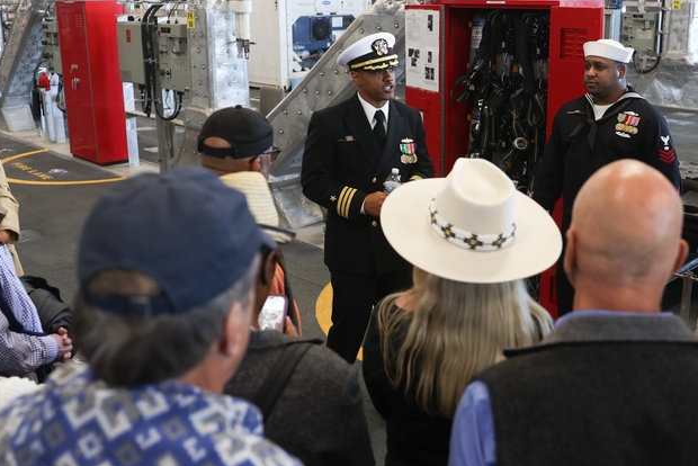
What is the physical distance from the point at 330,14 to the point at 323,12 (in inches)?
5.7

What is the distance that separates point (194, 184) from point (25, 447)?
389mm

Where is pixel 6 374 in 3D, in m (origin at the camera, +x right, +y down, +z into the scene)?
(-1.07, 0.44, 2.53)

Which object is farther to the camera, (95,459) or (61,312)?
(61,312)

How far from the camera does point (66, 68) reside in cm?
920

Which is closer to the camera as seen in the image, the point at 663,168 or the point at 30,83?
the point at 663,168

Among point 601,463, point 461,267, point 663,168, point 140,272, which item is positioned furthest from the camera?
point 663,168

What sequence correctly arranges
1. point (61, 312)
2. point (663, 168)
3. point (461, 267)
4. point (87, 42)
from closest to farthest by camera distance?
1. point (461, 267)
2. point (61, 312)
3. point (663, 168)
4. point (87, 42)

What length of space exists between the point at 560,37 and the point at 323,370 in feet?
10.4

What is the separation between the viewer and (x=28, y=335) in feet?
8.35

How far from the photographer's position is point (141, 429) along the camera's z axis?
3.17 feet

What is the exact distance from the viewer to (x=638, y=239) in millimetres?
1290

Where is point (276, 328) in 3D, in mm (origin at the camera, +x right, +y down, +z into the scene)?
(-201, 265, 2207)

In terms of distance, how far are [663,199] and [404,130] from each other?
246 centimetres

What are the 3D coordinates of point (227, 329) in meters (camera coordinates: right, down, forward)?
(-0.16, 0.13, 1.04)

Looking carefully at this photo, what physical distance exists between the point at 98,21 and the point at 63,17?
1.83ft

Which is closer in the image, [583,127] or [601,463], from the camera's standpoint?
[601,463]

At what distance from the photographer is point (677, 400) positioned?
126cm

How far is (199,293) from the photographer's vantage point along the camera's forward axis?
98 cm

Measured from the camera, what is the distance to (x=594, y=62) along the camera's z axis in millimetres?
3721

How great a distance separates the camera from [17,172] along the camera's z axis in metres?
9.03

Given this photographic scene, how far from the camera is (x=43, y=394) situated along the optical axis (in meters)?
1.06

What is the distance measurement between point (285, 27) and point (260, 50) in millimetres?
745
